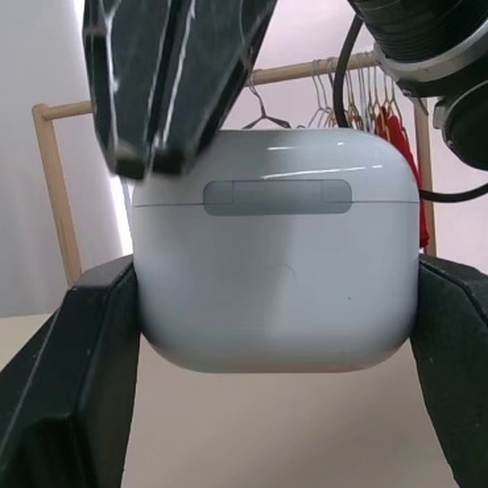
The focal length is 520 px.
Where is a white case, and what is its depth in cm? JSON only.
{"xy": [276, 255], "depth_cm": 8.6}
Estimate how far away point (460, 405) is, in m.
0.07
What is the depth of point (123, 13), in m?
0.06
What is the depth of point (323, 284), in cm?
8.6
